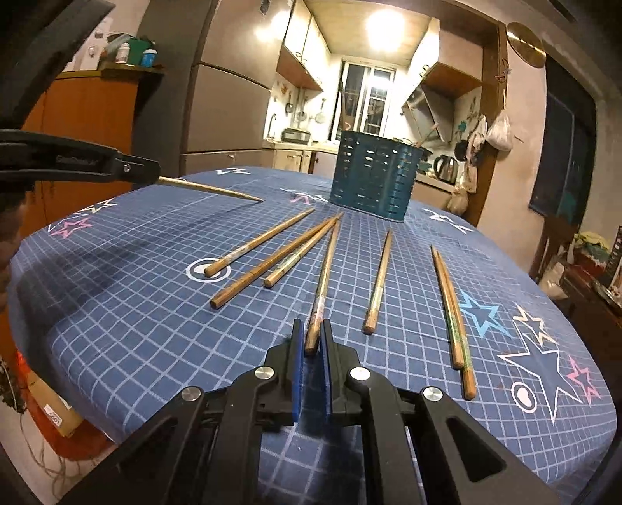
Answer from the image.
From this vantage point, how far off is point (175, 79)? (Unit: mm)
Roughly 582 millimeters.

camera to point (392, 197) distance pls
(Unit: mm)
Roughly 382 millimeters.

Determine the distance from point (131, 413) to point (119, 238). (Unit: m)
Roughly 0.200 meters.

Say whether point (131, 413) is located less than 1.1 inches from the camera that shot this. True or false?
False.

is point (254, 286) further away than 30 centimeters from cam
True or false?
False.

